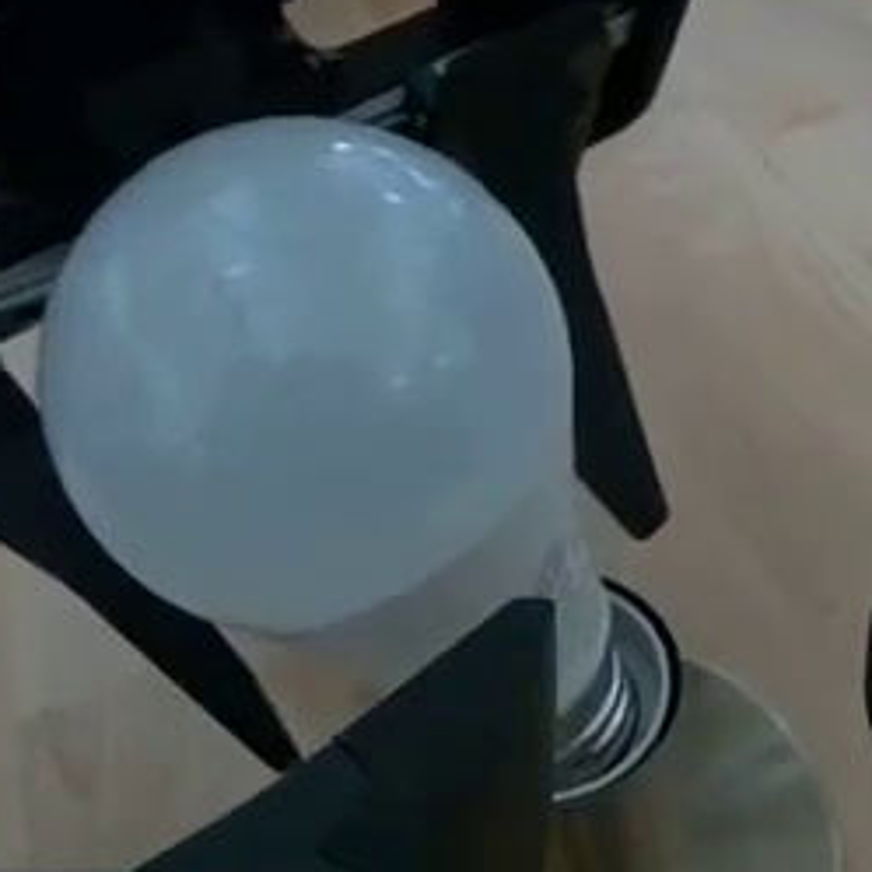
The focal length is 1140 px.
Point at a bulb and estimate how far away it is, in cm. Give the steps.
Location: (302, 383)
Edges: (39, 365), (568, 429)
Apparent span = sqrt((568 - 39)^2 + (429 - 365)^2) = 533 px
Real span: about 5.5 cm
Depth = focal length * real span / apparent span = 1140 * 5.5 / 533 = 11.8 cm
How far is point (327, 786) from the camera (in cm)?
6.8
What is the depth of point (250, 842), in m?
0.062
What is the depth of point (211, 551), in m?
0.116
